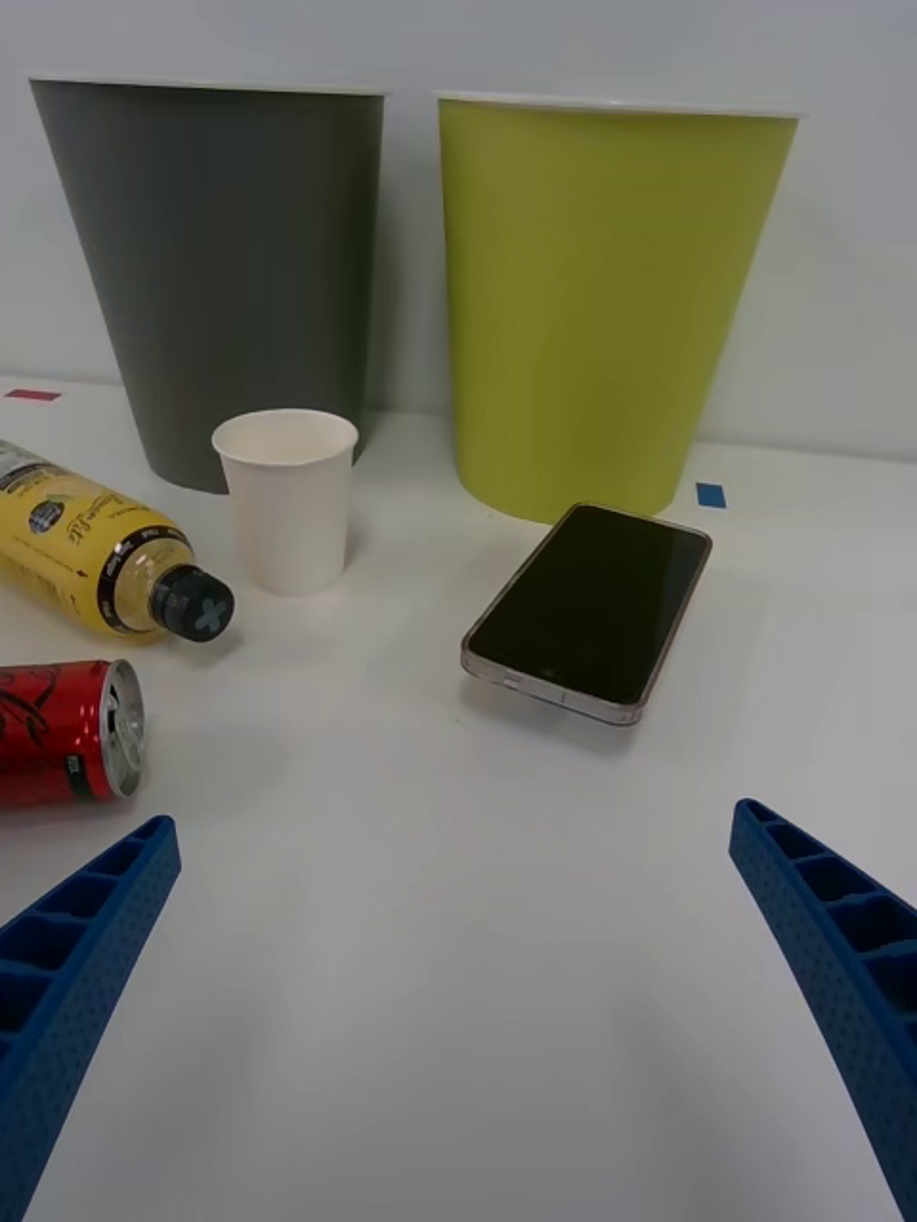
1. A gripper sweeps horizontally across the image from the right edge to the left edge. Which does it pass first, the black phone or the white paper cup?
the black phone
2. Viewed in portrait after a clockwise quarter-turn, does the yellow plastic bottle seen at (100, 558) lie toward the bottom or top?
top
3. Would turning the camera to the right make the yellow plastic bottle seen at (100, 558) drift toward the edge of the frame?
yes
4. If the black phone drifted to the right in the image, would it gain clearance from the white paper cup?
yes
